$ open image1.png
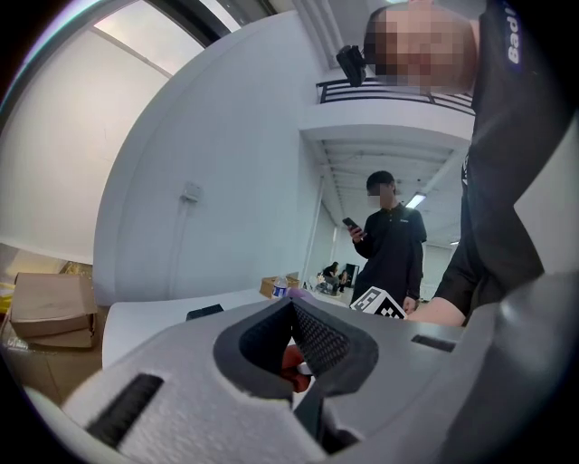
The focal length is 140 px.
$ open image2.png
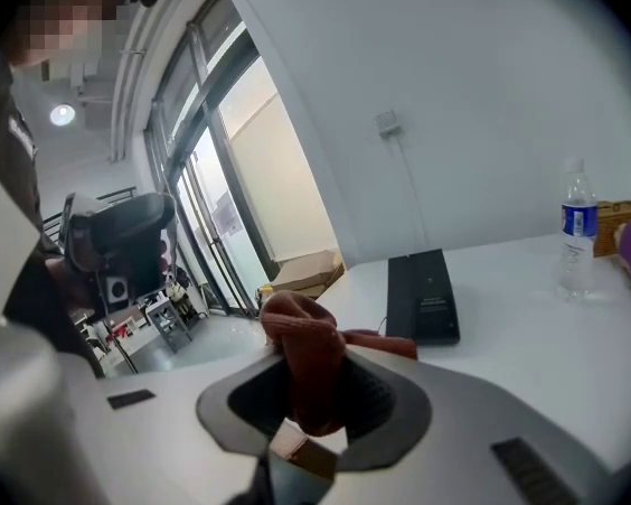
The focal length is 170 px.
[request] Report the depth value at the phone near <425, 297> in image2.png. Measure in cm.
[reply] approx. 25.5 centimetres
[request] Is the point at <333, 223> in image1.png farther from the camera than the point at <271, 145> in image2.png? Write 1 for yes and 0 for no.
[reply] 1
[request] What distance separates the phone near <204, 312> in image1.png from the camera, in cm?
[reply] approx. 32.9 centimetres
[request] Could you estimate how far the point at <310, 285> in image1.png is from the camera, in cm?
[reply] approx. 290.3 centimetres
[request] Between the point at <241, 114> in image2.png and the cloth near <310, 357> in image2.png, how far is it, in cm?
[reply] approx. 181.4 centimetres
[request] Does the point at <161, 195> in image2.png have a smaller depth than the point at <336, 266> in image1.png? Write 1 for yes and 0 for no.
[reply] 1
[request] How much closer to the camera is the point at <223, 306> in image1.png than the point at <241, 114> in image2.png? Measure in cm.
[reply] 65.5 centimetres
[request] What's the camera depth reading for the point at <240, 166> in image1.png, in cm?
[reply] approx. 80.7 centimetres
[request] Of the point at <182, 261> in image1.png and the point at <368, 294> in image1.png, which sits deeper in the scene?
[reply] the point at <182, 261> in image1.png
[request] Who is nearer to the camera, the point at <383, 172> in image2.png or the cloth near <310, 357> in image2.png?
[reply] the cloth near <310, 357> in image2.png
